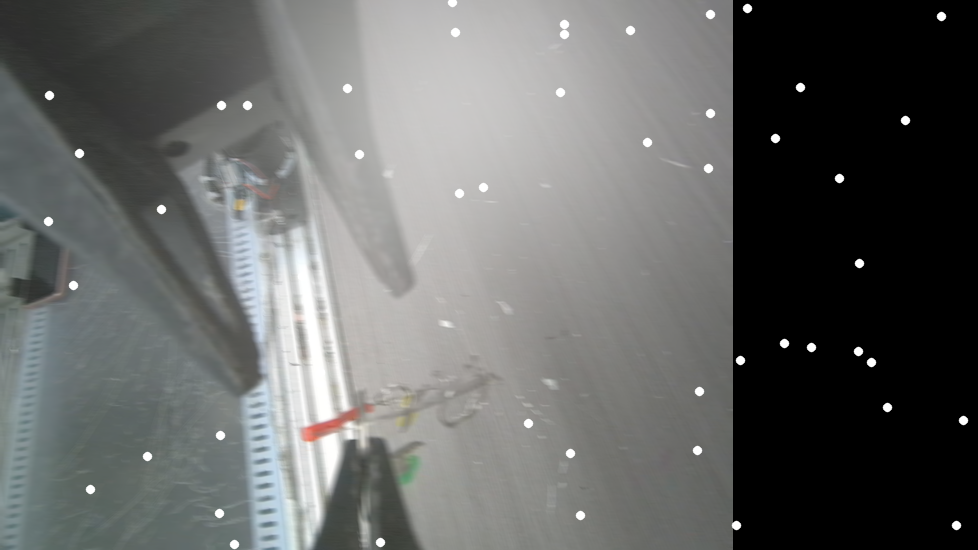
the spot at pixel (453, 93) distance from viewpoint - 16 inches
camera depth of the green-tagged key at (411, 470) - 12 inches
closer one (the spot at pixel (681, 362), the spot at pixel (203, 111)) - the spot at pixel (203, 111)
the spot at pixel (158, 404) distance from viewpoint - 15 inches
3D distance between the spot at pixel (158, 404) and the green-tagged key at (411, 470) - 13 inches
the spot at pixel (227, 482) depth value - 13 inches
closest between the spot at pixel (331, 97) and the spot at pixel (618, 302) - the spot at pixel (331, 97)
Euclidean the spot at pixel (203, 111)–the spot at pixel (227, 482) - 15 inches
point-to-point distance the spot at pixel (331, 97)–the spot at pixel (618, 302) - 13 inches
